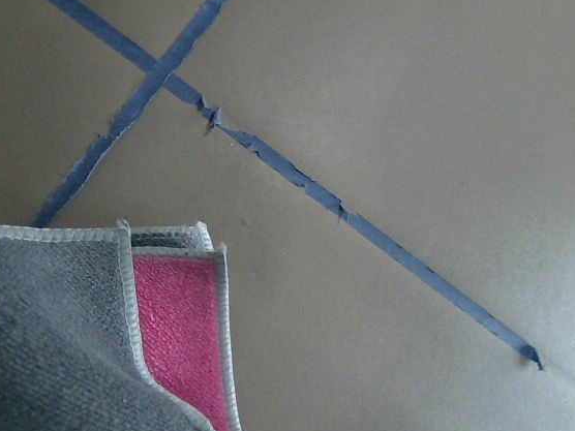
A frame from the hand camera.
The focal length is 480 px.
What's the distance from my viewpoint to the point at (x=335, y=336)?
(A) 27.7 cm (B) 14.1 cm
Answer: (A)
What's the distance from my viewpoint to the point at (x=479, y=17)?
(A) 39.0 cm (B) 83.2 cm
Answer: (A)
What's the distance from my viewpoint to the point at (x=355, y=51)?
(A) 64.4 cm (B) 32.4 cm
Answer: (B)
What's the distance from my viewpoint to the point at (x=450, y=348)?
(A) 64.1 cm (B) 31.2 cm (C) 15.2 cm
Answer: (B)
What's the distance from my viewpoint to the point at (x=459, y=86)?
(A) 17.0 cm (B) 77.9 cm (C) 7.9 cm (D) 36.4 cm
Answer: (D)
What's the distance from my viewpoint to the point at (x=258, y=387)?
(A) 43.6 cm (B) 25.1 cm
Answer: (B)
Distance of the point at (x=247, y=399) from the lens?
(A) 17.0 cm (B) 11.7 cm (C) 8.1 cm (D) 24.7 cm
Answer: (D)
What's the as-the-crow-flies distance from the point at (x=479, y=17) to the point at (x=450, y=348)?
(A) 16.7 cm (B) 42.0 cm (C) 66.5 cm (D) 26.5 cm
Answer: (D)
